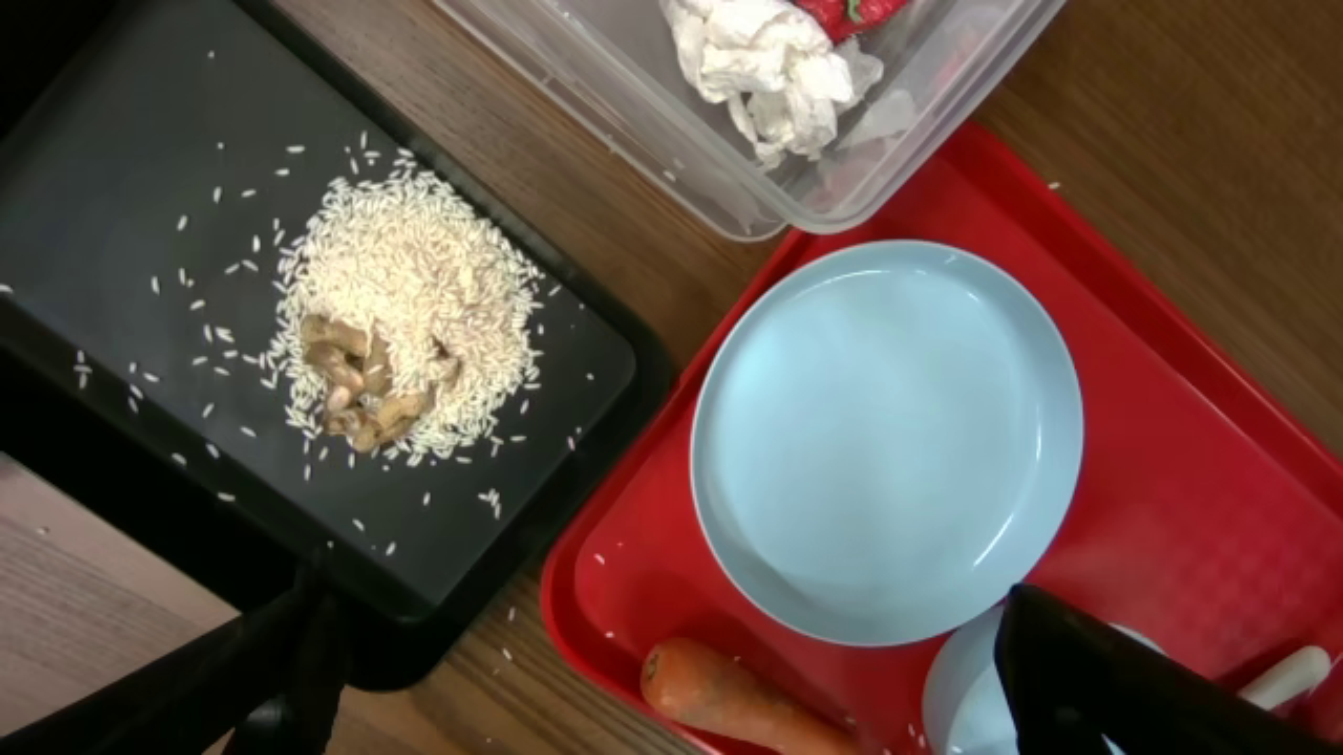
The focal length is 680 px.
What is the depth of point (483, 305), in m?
0.29
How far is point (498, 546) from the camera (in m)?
0.31
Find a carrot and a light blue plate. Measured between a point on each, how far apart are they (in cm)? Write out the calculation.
Carrot: at (701, 691), depth: about 29.4 cm
Light blue plate: at (888, 437), depth: about 32.3 cm
Difference across the image: about 14.0 cm
Depth difference = 32.3 - 29.4 = 2.9 cm
Straight-line distance = sqrt(difference across the image^2 + depth difference^2) = sqrt(14.0^2 + 2.9^2) = 14.3 cm
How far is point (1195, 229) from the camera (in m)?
0.34
